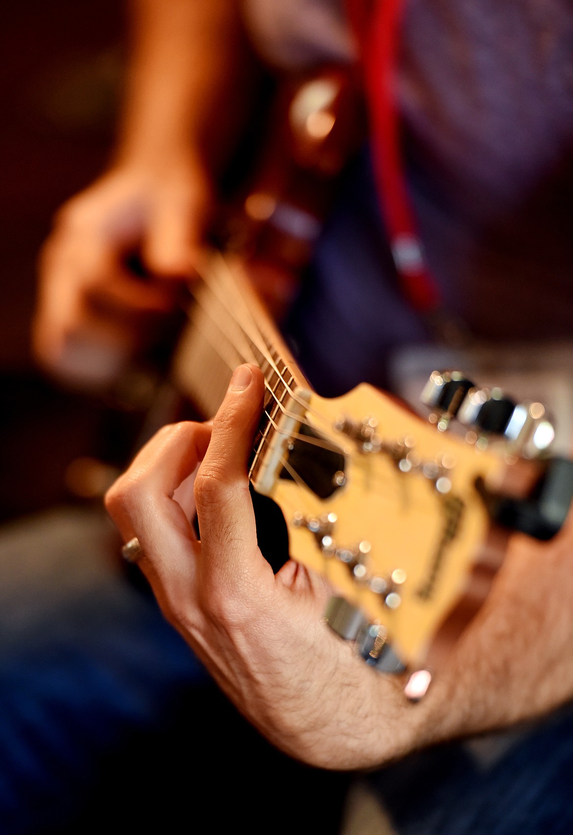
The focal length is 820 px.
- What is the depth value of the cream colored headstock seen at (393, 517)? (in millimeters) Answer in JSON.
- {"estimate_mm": 411}
